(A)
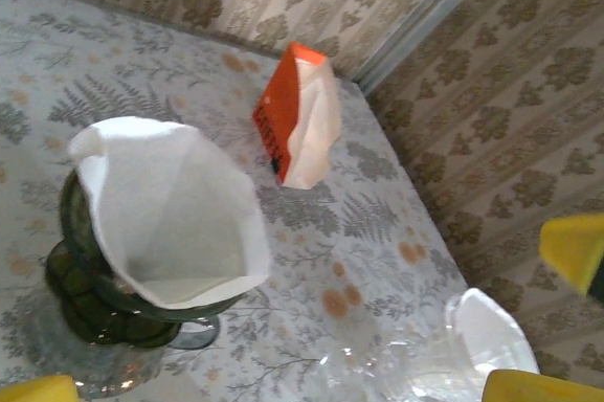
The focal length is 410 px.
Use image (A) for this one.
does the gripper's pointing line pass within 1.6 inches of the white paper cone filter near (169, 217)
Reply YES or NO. NO
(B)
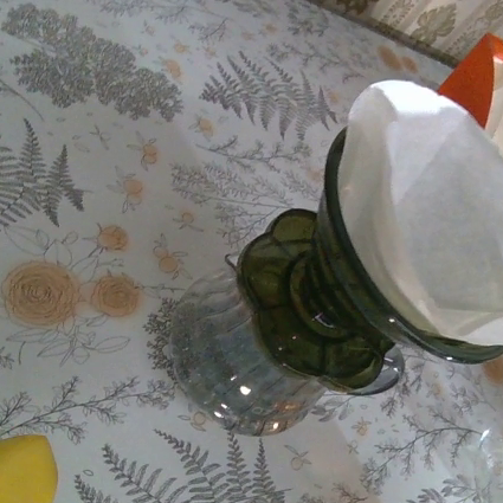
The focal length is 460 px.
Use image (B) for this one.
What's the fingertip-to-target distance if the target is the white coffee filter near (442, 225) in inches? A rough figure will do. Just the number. 6
